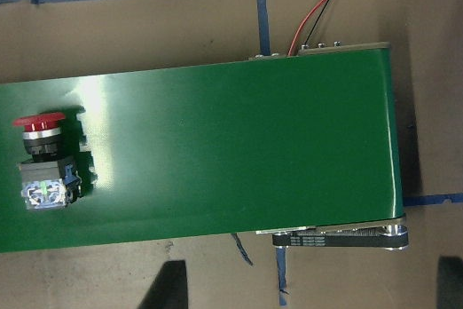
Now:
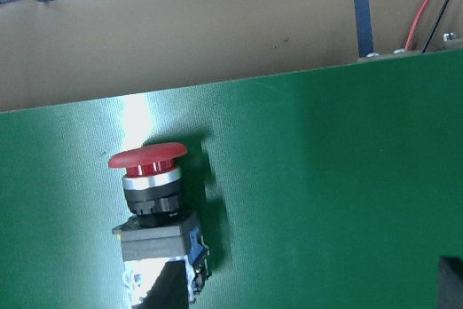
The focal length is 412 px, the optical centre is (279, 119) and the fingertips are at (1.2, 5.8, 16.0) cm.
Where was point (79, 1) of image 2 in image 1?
[61, 5]
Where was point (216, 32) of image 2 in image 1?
[162, 33]
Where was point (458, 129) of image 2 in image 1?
[303, 106]
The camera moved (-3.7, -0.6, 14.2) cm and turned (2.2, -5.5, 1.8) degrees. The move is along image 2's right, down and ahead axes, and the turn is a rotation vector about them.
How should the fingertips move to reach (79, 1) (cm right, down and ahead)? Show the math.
Match in image 1: (61, 5)
Lens distortion: small
Corrected for the turn = (61, 5) rotated by (-2.2, 5.5, -1.8) degrees = (108, 32)
Parallax in y = 32 - 1 = 31 px
Pixels from centre = 32 - 119 = -87 px
Depth = (focal length * move down - pixels from centre * move ahead) / parallax = (412 * (-0.6) - (-87) * 14.2) / 31 = (-247.2 - (-1235.4)) / 31 = 988.2 / 31 = 31.9 cm
Right of the camera = (x - centre x) * depth / focal length = (79 - 279) * 31.9 / 412 = -15.5 cm
Down from the camera = (y - centre y) * depth / focal length = (1 - 119) * 31.9 / 412 = -9.1 cm
Offset = (right, down, depth) - fingertips = (-15.5, -9.1, 31.9) - (1.2, 5.8, 16.0) = (-16.7, -14.9, 15.9) cm
Between the fingers? no
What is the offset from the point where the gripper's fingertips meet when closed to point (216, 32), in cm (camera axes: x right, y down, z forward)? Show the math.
Match in image 1: (162, 33)
Lens distortion: small
Corrected for the turn = (162, 33) rotated by (-2.2, 5.5, -1.8) degrees = (202, 54)
Parallax in y = 54 - 32 = 22 px
Pixels from centre = 54 - 119 = -65 px
Depth = (focal length * move down - pixels from centre * move ahead) / parallax = (412 * (-0.6) - (-65) * 14.2) / 22 = (-247.2 - (-923)) / 22 = 675.8 / 22 = 30.7 cm
Right of the camera = (x - centre x) * depth / focal length = (216 - 279) * 30.7 / 412 = -4.7 cm
Down from the camera = (y - centre y) * depth / focal length = (32 - 119) * 30.7 / 412 = -6.5 cm
Offset = (right, down, depth) - fingertips = (-4.7, -6.5, 30.7) - (1.2, 5.8, 16.0) = (-5.9, -12.3, 14.7) cm
Between the fingers? no
